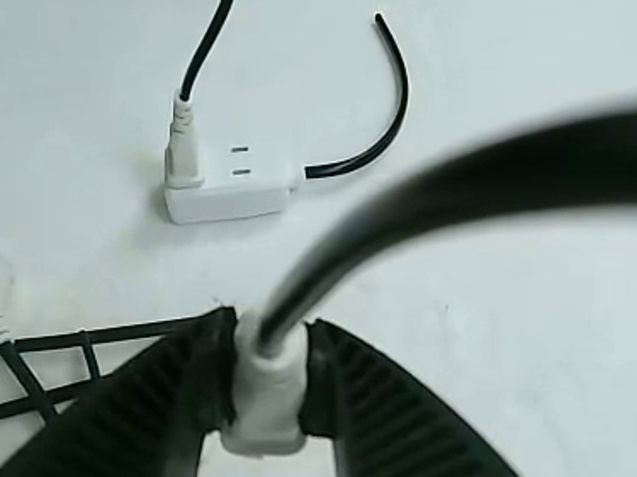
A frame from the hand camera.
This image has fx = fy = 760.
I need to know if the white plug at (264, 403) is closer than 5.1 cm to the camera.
No.
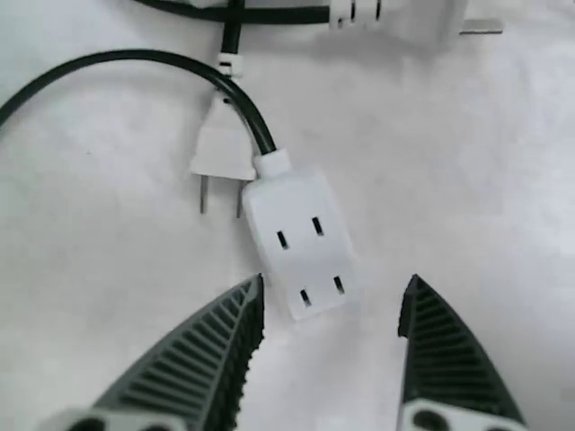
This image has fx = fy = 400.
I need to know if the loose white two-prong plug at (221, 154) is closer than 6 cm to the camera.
No.
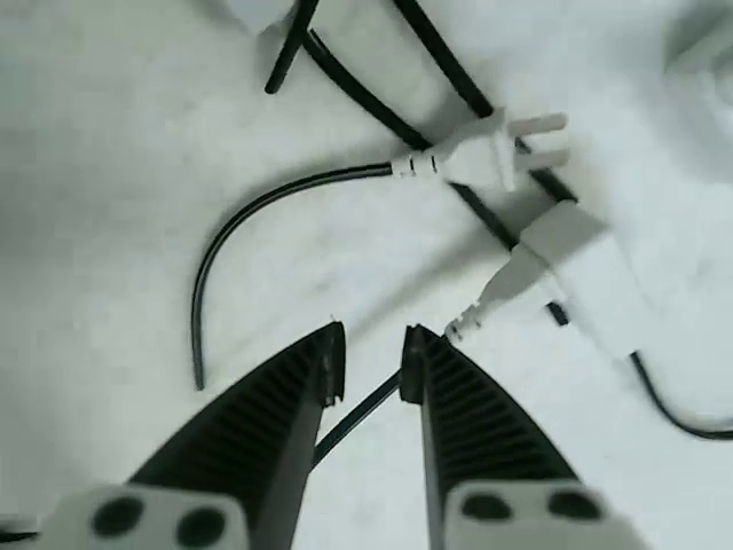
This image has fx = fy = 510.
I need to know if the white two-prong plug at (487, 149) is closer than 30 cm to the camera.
Yes.
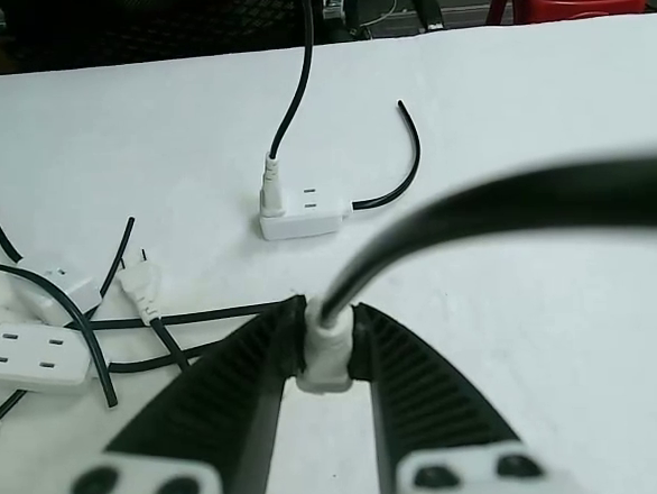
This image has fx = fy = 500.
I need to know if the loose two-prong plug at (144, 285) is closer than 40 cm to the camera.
Yes.
